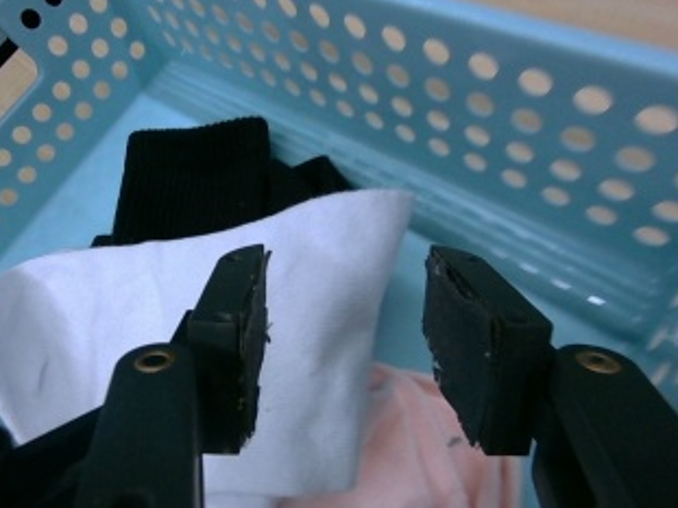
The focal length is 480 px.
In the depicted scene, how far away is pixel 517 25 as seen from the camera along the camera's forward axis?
0.402 feet

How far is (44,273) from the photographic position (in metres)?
0.171

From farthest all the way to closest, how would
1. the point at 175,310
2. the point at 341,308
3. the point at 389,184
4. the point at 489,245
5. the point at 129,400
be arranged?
the point at 389,184
the point at 489,245
the point at 175,310
the point at 341,308
the point at 129,400

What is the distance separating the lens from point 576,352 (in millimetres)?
72

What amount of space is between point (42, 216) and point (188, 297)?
0.145m

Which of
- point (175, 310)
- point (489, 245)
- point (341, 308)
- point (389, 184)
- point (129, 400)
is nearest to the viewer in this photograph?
point (129, 400)

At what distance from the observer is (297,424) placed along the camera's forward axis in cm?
10.7

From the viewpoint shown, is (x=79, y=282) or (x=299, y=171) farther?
(x=299, y=171)

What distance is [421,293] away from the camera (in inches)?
7.32

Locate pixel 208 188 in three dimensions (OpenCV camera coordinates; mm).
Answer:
(-59, -29, 209)

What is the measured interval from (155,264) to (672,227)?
0.539ft

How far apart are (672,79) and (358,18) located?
0.286ft

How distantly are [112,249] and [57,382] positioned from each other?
5.1 centimetres

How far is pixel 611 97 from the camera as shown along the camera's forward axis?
121 millimetres

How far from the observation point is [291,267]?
0.429ft

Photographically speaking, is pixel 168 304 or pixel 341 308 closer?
pixel 341 308

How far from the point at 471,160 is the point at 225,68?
13.5 centimetres

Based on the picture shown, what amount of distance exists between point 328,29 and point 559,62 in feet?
0.258

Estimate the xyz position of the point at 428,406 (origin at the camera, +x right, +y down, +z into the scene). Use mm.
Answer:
(28, 49, 153)

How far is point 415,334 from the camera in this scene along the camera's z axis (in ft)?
0.592

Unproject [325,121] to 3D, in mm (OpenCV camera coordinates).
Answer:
(-6, -61, 218)

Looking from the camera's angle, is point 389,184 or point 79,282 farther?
point 389,184

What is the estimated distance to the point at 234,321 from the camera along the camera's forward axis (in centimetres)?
7.2
